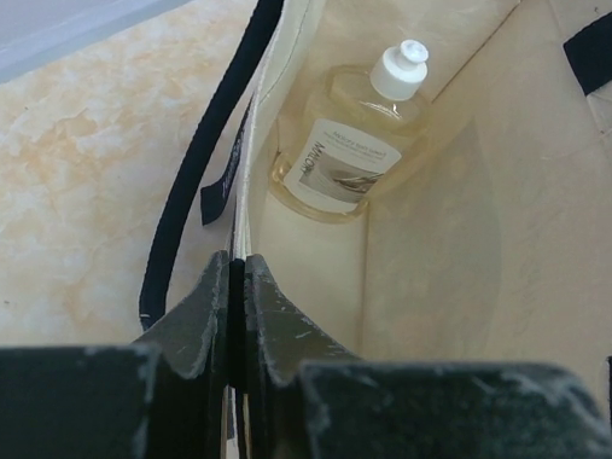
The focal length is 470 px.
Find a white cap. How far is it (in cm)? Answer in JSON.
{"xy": [401, 71], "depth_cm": 28.0}
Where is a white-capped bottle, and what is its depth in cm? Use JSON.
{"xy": [363, 121], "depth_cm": 31.4}
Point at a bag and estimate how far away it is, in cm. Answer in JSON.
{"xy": [481, 253], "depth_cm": 27.7}
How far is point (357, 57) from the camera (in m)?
0.33
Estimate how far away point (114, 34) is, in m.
0.49
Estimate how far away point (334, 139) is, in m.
0.33
